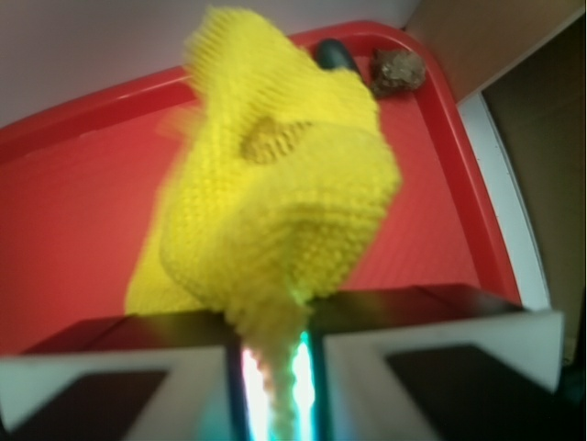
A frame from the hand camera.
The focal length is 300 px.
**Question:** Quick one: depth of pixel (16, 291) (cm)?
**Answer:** 19.0 cm

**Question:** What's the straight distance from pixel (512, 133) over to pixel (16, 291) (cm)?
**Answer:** 37.0 cm

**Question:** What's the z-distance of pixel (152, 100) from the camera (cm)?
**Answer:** 20.1 cm

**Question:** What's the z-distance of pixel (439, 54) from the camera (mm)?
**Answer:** 198 mm

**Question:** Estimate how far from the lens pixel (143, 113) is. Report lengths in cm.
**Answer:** 20.5 cm

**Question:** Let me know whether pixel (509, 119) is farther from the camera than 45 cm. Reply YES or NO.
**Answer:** NO

